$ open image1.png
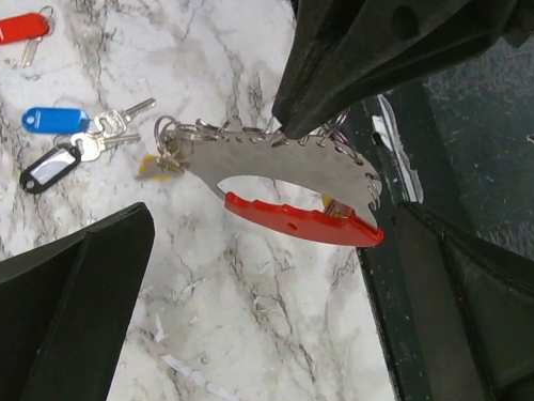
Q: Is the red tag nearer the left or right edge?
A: left
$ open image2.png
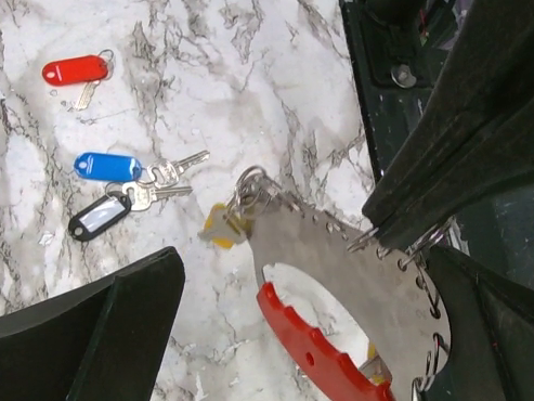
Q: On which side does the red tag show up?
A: left
